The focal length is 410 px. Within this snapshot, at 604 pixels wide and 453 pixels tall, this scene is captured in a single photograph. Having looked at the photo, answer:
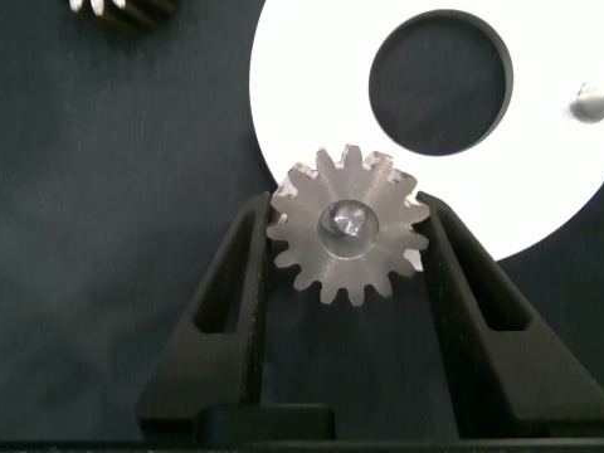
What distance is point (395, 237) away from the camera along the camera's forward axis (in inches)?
4.11

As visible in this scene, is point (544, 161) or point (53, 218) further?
point (53, 218)

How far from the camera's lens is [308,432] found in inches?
2.29

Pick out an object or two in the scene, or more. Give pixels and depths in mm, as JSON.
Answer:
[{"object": "gear", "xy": [346, 239], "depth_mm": 108}]

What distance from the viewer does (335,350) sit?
6.63 inches

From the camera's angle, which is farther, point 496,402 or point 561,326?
point 561,326

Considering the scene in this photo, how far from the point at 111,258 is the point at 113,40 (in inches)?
3.34

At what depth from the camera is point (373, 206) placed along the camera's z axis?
4.06 inches

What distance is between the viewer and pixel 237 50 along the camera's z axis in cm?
14.7

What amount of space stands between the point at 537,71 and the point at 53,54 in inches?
6.85

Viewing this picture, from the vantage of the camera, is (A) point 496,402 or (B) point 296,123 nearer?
(A) point 496,402

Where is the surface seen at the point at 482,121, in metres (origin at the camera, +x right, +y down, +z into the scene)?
(0.064, -0.037, 0.144)

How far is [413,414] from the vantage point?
17.1cm

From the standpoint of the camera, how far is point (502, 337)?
0.073 metres

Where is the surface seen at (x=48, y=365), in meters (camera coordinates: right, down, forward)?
(-0.115, 0.063, 0.184)

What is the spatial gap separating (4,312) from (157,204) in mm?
90

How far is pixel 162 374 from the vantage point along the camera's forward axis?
0.224ft

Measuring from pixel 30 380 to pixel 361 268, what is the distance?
172 millimetres
